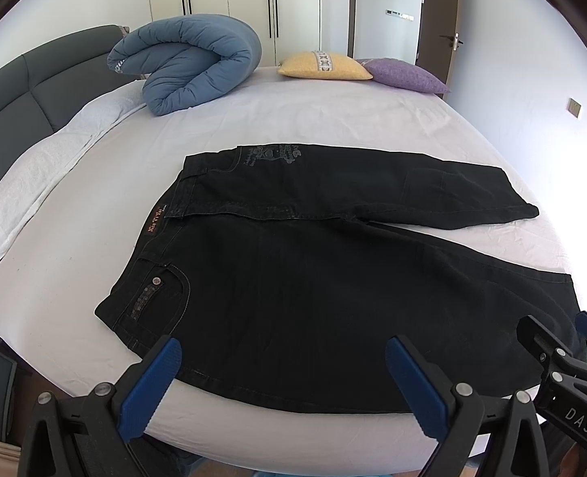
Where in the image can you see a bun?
I can't see the bun here.
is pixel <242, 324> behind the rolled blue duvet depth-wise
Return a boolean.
False
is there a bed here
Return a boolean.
True
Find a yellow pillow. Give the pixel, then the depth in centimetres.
<323, 66>, 89.9 cm
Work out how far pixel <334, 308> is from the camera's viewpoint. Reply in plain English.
Somewhere near 29.6 cm.
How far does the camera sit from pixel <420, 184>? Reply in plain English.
Close to 44.0 cm.
